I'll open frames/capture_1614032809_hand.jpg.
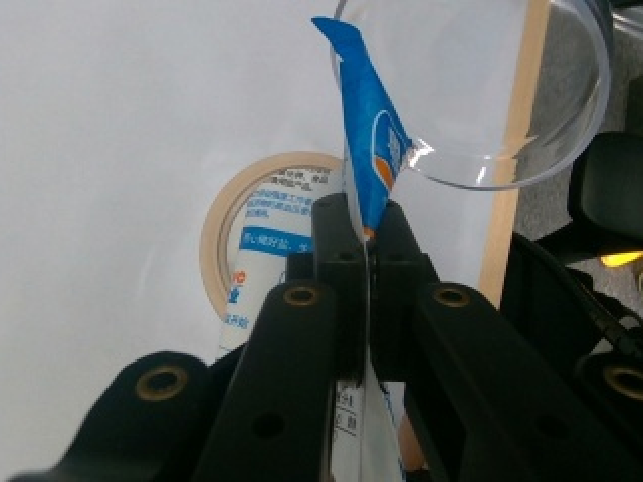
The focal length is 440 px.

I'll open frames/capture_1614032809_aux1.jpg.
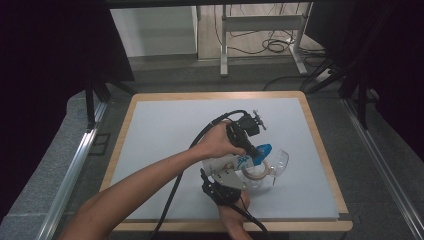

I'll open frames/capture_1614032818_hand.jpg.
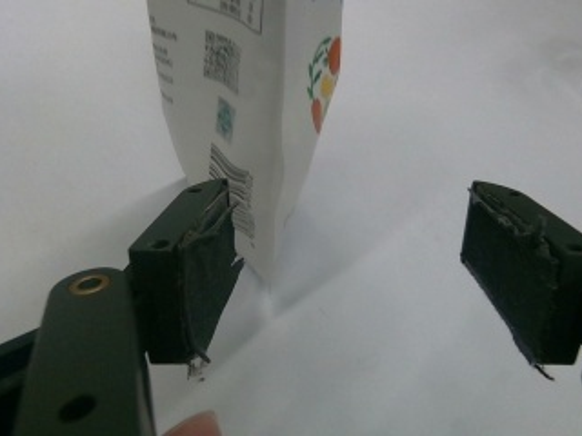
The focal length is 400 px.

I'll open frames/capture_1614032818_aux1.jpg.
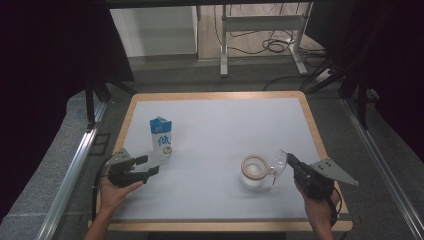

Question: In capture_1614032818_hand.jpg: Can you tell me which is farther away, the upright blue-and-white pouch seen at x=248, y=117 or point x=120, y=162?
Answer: point x=120, y=162

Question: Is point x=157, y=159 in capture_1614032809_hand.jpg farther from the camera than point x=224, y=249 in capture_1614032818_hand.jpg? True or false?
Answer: True

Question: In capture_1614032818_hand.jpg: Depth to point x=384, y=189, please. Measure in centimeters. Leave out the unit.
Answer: 20.4

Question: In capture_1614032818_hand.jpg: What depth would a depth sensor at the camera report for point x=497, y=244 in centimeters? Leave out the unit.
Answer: 8.8

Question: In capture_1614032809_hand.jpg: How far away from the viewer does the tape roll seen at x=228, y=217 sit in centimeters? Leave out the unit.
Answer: 16.1

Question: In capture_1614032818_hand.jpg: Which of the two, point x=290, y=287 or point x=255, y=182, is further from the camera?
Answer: point x=290, y=287

